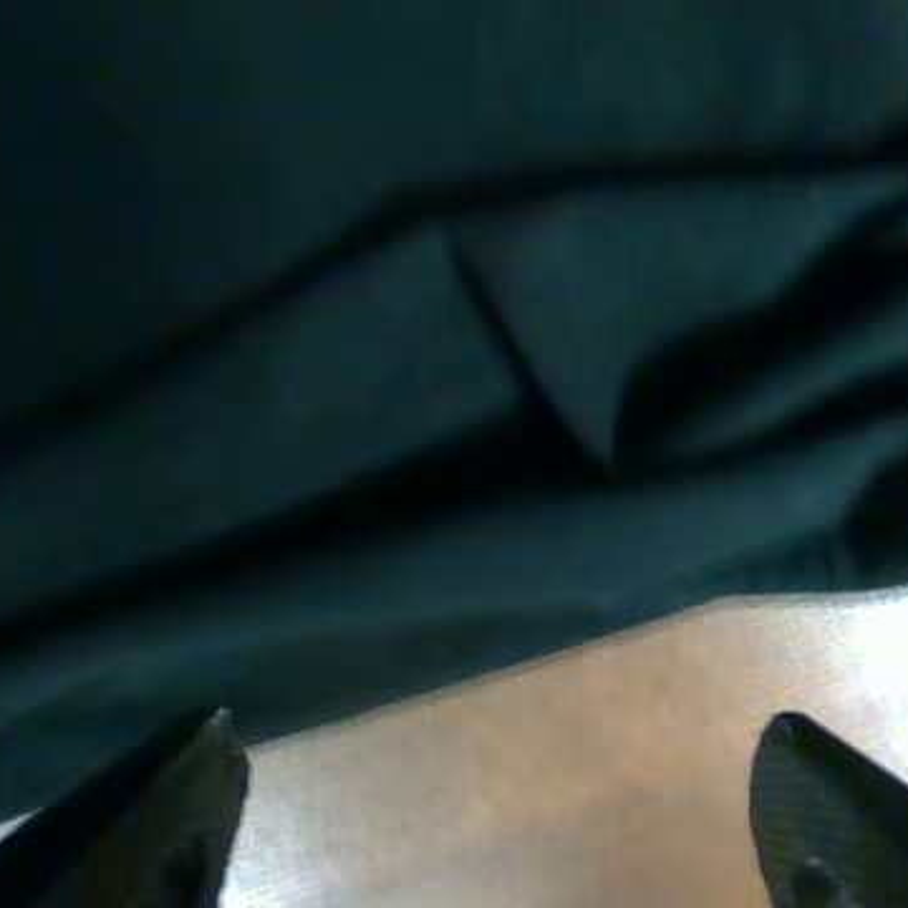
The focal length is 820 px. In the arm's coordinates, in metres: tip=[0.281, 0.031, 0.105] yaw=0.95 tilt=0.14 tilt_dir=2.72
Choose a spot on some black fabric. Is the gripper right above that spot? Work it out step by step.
Black fabric: pixel (319, 344)
Going straight down, the gripper lands at: (508, 477)
Offset right in the image ≈ -0.045 m
Offset up in the image ≈ 0.029 m
Image right, in the arm's axes = (cos(yaw), sin(yaw)) = (cos(0.95), sin(0.95)) = (0.582, 0.813)
Image up, in the arm's axes = (-sin(yaw), cos(yaw)) = (-0.813, 0.582)
Move = offset right * image right + offset up * image up = -0.045 * (0.582, 0.813) + 0.029 * (-0.813, 0.582) = (-0.050, -0.020) m
New position = tip + move = (0.281, 0.031) + (-0.050, -0.020) = (0.231, 0.011) m
Length of the move = sqrt((-0.050)^2 + (-0.020)^2) = 0.054 m
Lined up (within 0.02 m)? 0.054 >= 0.02, so no
